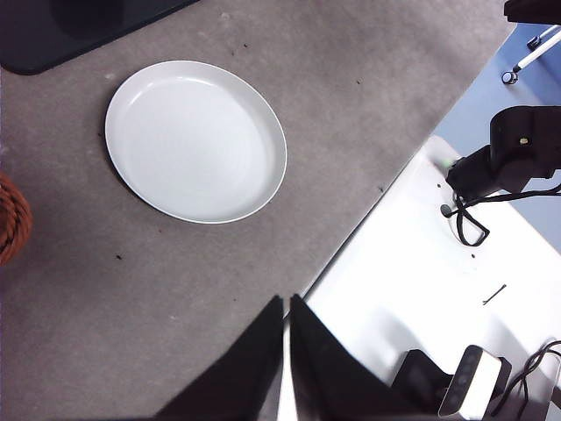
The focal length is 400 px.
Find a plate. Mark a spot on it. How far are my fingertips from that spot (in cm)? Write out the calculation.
Where the fingertips would meet: at (290, 306), depth ≈ 12.3 cm
Plate: at (195, 141), depth ≈ 42.3 cm
Ahead = object depth - fingertip depth = 42.3 - 12.3 = 30.0 cm
Right of the fingertips ≈ -9.9 cm
Down from the fingertips ≈ -10.3 cm
Distance = √(ahead² + right² + down²) = √(30.0² + (-9.9)² + (-10.3)²) = 33.2 cm
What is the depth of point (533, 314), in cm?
54.9
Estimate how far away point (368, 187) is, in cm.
50.6
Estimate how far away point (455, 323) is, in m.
0.489
